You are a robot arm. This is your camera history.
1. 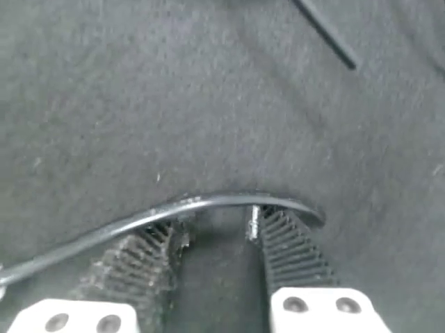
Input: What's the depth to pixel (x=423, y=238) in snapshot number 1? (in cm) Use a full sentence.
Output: The distance from the camera to pixel (x=423, y=238) in snapshot number 1 is 14.4 cm.
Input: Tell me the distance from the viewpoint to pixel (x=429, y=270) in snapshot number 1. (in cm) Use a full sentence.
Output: Looking through the camera, pixel (x=429, y=270) in snapshot number 1 is about 14.5 cm away.
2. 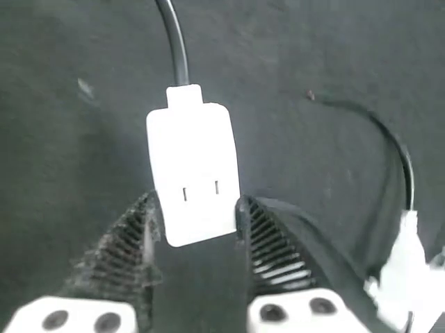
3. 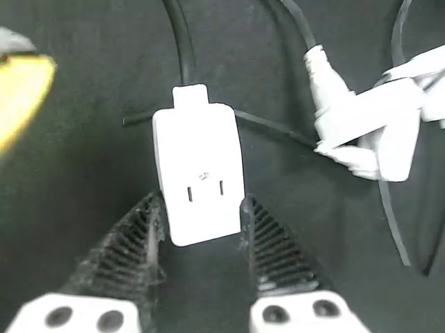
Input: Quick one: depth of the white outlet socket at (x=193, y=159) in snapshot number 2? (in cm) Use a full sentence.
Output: The estimated depth of the white outlet socket at (x=193, y=159) in snapshot number 2 from the camera is 12.4 cm.
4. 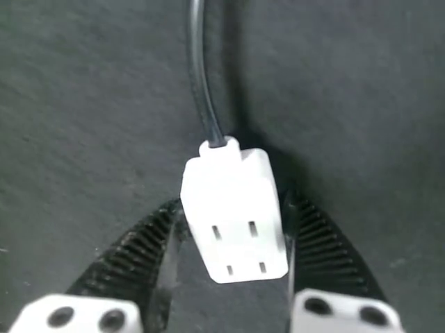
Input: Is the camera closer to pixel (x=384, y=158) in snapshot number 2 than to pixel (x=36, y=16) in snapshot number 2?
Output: no
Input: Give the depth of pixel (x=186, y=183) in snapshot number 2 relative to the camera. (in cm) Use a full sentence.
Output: From where the picture was taken, pixel (x=186, y=183) in snapshot number 2 is about 12.4 cm away.
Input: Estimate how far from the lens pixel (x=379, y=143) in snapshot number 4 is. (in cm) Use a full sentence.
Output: The z-distance from the camera to pixel (x=379, y=143) in snapshot number 4 is 11.8 cm.
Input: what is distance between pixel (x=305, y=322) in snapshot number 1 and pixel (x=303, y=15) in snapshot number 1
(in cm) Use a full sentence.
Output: The straight-line distance between pixel (x=305, y=322) in snapshot number 1 and pixel (x=303, y=15) in snapshot number 1 is 11.3 cm.
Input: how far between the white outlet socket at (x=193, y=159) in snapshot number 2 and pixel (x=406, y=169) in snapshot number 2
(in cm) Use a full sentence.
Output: From the white outlet socket at (x=193, y=159) in snapshot number 2 to pixel (x=406, y=169) in snapshot number 2 it is 18.8 cm.
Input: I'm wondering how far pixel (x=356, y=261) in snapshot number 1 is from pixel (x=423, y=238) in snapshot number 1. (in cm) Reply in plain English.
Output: Straight-line distance, pixel (x=423, y=238) in snapshot number 1 to pixel (x=356, y=261) in snapshot number 1: 3.5 cm.
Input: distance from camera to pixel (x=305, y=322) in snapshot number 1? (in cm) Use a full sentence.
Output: The z-distance from the camera to pixel (x=305, y=322) in snapshot number 1 is 7.0 cm.
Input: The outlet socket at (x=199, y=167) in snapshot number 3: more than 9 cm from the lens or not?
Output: yes
